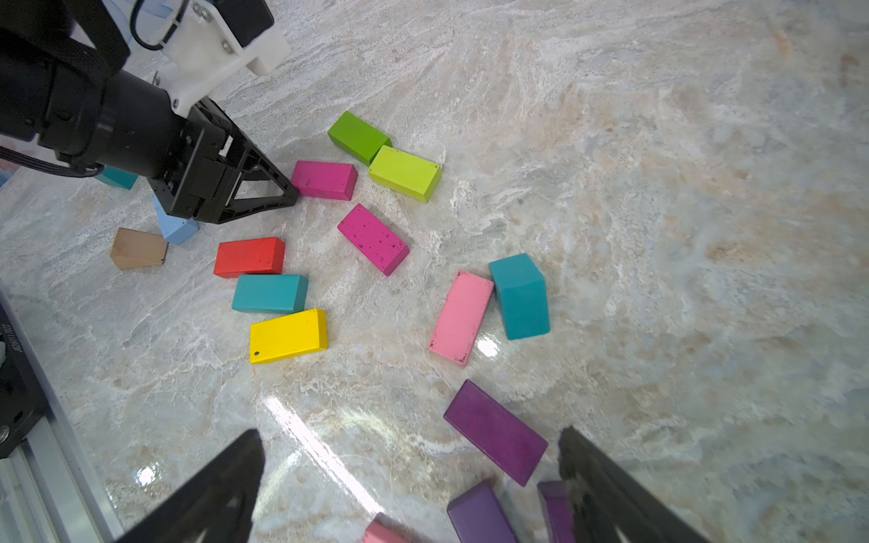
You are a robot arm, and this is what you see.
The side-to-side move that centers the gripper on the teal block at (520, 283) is 7 centimeters right.
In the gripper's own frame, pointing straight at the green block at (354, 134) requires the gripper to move up.
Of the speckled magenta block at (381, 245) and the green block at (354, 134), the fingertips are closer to the speckled magenta block.
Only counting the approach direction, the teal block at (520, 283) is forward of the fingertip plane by 12 centimeters.
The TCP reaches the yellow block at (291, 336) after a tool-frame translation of 10 centimeters left, 6 centimeters down and 13 centimeters forward.
